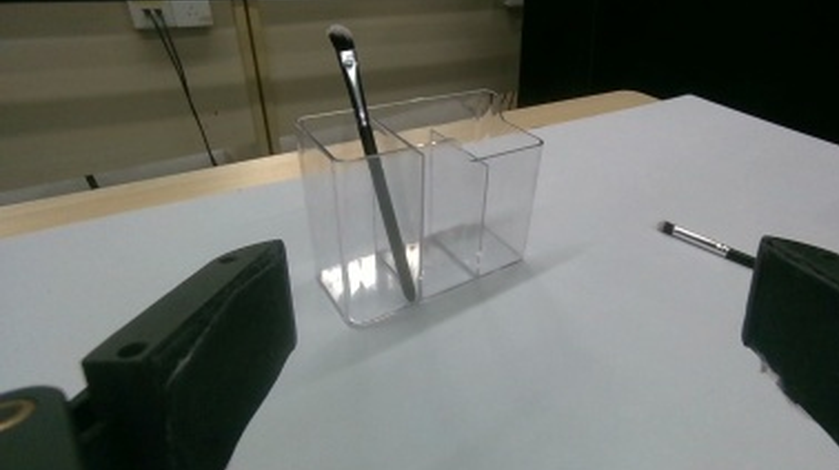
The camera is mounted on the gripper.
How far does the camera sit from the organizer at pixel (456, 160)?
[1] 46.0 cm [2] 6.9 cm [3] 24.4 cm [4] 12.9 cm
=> [3]
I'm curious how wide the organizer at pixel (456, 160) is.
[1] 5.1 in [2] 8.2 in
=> [1]
